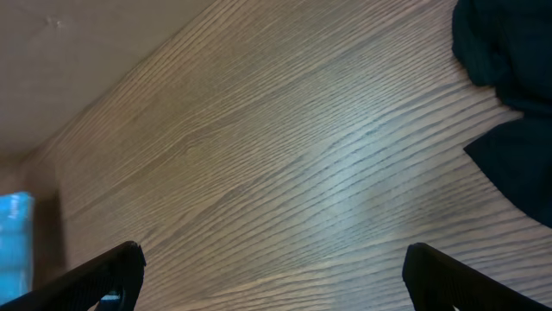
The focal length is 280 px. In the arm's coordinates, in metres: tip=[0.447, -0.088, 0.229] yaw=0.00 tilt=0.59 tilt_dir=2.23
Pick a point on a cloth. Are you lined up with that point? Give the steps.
Cloth: pixel (501, 27)
Going straight down, the gripper lands at: (355, 192)
Error right in the picture ≈ 0.127 m
Error up in the picture ≈ 0.151 m
Picture right, in the arm's axes = (cos(yaw), sin(yaw)) = (cos(0.00), sin(0.00)) = (1.000, 0.000)
Picture up, in the arm's axes = (-sin(yaw), cos(yaw)) = (0.000, 1.000)
Move = error right · picture right + error up · picture up = 0.127 · (1.000, 0.000) + 0.151 · (0.000, 1.000) = (0.127, 0.151) m
Goal = tip + move = (0.447, -0.088) + (0.127, 0.151) = (0.574, 0.063) m
Length of the move = √(0.127² + 0.151²) = 0.197 m
Lined up (within 0.02 m)? 0.197 ≥ 0.02, so no
